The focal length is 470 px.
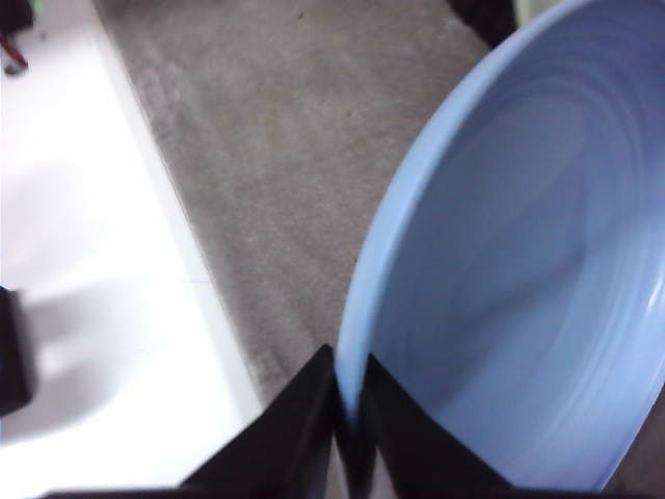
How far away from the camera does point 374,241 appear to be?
8.8 cm

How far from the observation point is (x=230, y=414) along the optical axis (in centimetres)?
27.9

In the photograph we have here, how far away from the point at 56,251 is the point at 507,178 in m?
0.308

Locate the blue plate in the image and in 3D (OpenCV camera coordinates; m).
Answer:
[519, 270], at (0.057, 0.007, 0.151)

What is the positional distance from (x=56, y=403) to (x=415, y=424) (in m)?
0.282

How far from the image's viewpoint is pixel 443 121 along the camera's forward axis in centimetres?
8.8

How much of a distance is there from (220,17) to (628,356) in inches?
15.51

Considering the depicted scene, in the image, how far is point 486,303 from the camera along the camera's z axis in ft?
0.483

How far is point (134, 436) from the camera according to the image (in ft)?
0.906

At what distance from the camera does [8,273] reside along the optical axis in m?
0.318

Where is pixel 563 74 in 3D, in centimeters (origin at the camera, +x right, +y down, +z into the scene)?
(6.3, -4.9, 13.3)

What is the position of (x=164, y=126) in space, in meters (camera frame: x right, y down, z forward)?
(-0.136, -0.094, 0.362)

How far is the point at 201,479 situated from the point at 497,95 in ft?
0.359

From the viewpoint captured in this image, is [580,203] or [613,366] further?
[613,366]

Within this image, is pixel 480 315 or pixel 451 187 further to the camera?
pixel 480 315

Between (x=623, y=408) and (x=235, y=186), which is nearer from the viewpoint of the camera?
(x=623, y=408)

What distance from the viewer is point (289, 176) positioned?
0.339 metres

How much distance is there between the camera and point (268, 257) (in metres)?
0.317
